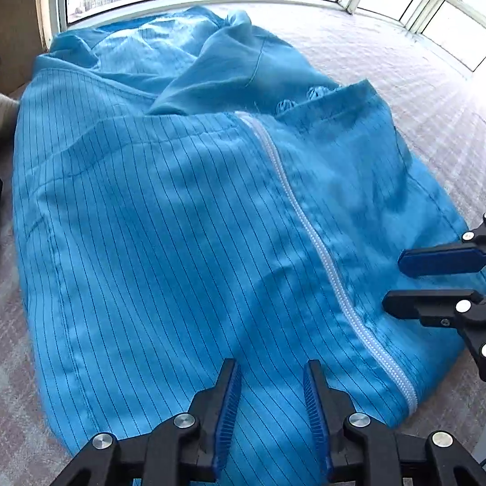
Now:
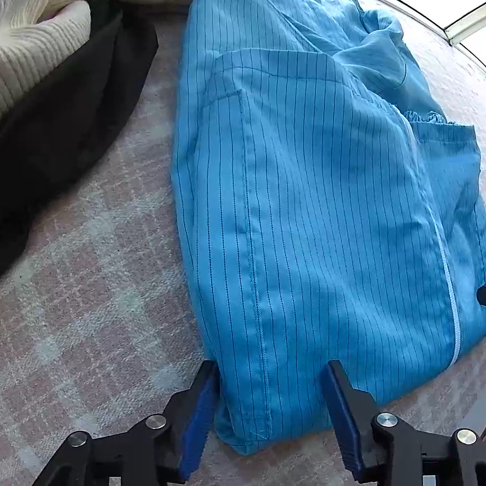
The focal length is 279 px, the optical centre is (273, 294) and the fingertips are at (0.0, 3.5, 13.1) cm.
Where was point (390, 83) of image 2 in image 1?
[236, 84]
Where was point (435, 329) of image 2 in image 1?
[352, 382]
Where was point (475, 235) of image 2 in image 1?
[429, 204]
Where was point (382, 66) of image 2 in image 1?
[223, 71]
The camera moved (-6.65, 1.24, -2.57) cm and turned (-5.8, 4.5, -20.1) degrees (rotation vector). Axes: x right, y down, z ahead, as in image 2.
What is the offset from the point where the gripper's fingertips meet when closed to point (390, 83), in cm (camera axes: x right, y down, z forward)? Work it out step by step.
Same point in image 1: (236, 84)
Lens distortion: too large to triangulate
Estimated depth: about 14.0 cm
Right of the camera: about 8.2 cm
Down from the camera: about -14.8 cm
From the fingertips = (right, down, depth) - fingertips = (8.2, -14.8, 14.0) - (0.0, 3.5, 13.1) = (8.2, -18.3, 0.9) cm
Between the fingers? no
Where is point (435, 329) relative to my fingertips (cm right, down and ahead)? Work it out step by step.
Same point in image 1: (352, 382)
Lens distortion: too large to triangulate
Estimated depth: about 12.4 cm
Right of the camera: about 8.3 cm
Down from the camera: about 1.8 cm
From the fingertips = (right, down, depth) - fingertips = (8.3, 1.8, 12.4) - (0.0, 3.5, 13.1) = (8.3, -1.7, -0.7) cm
Between the fingers? no
